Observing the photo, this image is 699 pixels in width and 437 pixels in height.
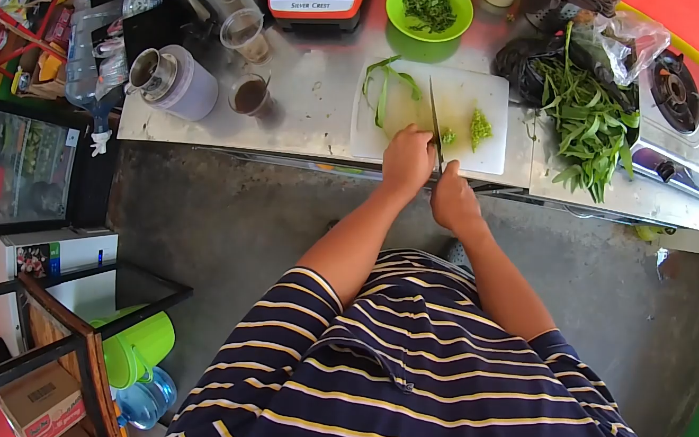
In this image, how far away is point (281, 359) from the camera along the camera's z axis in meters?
0.264

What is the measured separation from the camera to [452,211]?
1.610ft

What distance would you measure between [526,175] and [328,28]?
520mm

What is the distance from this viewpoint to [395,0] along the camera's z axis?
541 mm

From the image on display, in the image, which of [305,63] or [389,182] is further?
[305,63]

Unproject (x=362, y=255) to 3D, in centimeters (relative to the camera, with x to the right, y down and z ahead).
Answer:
(1.7, 4.8, 42.4)

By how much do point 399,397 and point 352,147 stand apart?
1.542ft

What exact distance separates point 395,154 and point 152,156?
5.005 ft

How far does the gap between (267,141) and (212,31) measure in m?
0.277

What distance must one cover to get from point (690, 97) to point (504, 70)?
1.691 ft

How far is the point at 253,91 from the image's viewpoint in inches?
22.01

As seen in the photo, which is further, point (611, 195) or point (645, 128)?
point (611, 195)

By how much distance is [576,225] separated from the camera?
1.288 metres

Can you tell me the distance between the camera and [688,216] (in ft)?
1.683

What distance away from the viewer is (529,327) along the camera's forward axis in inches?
14.39

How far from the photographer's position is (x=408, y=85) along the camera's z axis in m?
0.582

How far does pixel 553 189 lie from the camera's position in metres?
0.575

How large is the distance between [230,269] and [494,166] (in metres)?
1.270

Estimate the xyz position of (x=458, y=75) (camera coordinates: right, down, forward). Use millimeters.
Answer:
(208, -287, 576)

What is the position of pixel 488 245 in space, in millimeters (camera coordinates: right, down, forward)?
(200, 41, 437)
